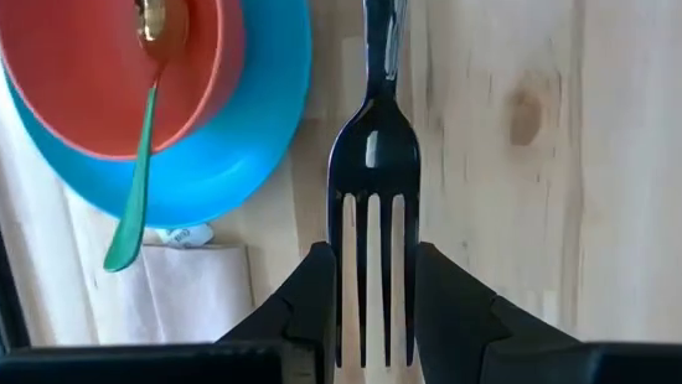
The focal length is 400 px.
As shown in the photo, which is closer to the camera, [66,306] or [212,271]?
[212,271]

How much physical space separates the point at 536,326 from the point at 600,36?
0.711 ft

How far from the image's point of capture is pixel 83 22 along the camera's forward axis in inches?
10.40

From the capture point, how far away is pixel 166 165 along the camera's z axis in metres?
0.309

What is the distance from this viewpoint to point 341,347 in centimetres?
30.9

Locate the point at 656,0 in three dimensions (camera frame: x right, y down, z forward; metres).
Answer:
(0.163, -0.099, 0.205)

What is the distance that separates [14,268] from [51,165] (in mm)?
174

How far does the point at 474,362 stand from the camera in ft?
0.214

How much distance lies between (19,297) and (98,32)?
31.3 cm

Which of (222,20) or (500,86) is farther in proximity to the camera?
(500,86)

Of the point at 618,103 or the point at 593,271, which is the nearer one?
the point at 618,103

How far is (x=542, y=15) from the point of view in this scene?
0.222m

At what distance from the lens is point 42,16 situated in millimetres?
249

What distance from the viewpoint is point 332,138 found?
27.6cm

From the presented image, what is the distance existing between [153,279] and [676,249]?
36.5cm

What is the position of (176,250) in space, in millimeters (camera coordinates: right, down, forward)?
(-128, 46, 313)

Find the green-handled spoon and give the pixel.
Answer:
(143, 130)

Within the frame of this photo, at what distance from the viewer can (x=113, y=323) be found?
383 millimetres
